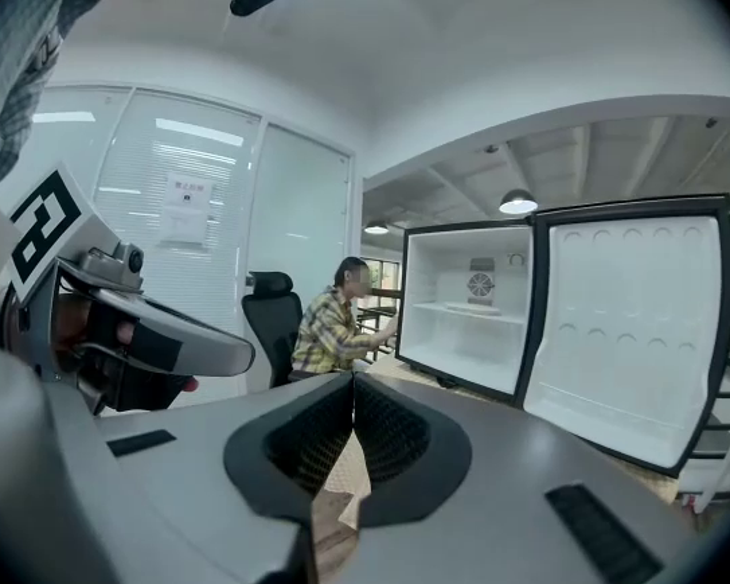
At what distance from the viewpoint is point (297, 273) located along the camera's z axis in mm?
1672

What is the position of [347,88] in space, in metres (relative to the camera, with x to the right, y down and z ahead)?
(-0.178, -2.358, 1.702)

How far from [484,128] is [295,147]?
1.54m

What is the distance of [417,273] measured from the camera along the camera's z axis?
0.71 metres

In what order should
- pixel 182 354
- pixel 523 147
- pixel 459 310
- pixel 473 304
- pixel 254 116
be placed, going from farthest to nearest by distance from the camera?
pixel 523 147
pixel 254 116
pixel 473 304
pixel 459 310
pixel 182 354

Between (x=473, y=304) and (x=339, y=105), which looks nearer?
(x=473, y=304)

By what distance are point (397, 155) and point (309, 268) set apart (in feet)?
4.51

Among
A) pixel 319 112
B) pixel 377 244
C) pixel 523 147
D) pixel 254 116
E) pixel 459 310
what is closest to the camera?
pixel 459 310

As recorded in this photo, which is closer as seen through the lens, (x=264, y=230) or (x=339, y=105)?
(x=264, y=230)

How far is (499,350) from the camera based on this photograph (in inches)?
24.91

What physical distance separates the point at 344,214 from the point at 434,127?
1169 mm

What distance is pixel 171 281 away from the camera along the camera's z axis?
1.00 metres

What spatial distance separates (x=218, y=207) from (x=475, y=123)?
6.483 feet

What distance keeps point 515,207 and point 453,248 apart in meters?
2.51

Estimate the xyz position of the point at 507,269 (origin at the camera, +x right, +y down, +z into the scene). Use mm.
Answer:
(487, -69, 615)

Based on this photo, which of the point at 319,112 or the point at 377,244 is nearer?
the point at 319,112

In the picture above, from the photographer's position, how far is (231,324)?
1310 mm

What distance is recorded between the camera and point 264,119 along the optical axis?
1.22 meters

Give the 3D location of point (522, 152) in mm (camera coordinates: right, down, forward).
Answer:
(2489, -2104, 2301)

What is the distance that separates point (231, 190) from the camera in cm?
120.2

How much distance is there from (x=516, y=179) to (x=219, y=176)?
14.421ft

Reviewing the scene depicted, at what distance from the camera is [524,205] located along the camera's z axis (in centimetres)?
213.3

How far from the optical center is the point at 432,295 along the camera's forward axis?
792 millimetres
